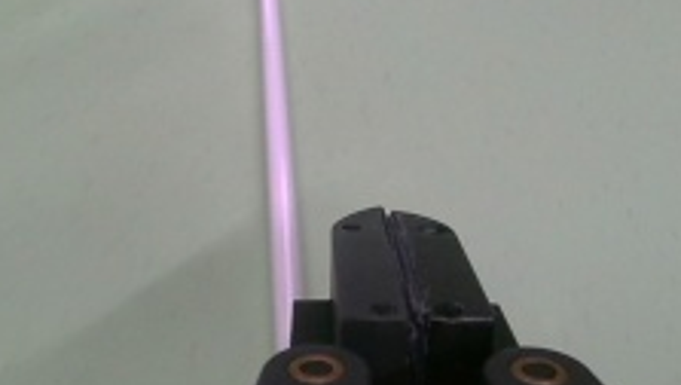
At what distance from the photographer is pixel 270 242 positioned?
0.123 metres

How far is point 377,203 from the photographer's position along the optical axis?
132mm

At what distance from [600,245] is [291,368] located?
0.297 feet

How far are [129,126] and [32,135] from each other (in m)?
0.018

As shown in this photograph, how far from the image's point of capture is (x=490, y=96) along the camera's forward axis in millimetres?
150

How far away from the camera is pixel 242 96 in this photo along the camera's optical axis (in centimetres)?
13.6

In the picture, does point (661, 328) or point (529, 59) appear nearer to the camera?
point (661, 328)

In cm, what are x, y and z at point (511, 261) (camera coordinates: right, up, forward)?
(3.4, -1.4, 13.3)

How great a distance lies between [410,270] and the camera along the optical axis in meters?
0.088

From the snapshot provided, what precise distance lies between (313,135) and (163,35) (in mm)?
37

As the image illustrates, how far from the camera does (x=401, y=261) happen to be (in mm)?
90

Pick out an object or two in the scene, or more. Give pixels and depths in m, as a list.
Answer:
- stick (276, 120): 0.135 m

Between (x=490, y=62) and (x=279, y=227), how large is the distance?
0.213 ft

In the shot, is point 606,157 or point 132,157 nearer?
point 132,157

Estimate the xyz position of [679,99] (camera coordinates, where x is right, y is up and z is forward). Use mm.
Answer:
(81, 22, 163)

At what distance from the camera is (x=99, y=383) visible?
0.105m

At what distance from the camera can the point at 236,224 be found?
0.404 feet

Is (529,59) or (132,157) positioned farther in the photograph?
(529,59)
